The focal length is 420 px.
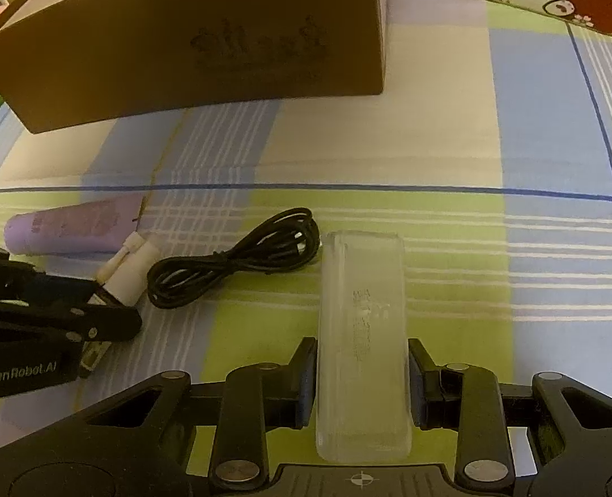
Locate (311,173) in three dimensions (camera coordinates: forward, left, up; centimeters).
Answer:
(24.9, -0.3, 4.5)

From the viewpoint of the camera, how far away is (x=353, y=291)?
132mm

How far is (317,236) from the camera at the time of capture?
0.211 meters

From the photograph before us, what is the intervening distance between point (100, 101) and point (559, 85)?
0.355m

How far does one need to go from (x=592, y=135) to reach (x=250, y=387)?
25.9 cm

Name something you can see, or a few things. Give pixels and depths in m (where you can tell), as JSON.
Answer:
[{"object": "tube", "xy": [73, 228], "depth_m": 0.250}, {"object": "cable", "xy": [237, 263]}, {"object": "box", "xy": [191, 42], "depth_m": 0.247}, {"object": "clear plastic case", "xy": [362, 337]}]

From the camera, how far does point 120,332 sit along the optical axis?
0.202 metres

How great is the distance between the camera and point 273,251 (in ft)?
0.697

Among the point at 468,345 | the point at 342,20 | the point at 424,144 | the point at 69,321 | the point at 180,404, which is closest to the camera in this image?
the point at 180,404

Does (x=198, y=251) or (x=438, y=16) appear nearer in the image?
(x=198, y=251)

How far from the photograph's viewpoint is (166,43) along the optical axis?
0.249 meters

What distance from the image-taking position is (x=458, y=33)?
0.293m

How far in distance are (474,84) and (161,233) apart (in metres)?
0.230

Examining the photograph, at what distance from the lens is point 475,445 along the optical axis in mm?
62

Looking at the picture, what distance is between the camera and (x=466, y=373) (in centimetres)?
9.0

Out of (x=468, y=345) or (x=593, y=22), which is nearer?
(x=468, y=345)

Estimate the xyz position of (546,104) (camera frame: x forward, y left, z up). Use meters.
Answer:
(0.241, -0.160, 0.099)

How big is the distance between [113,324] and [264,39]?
186 mm
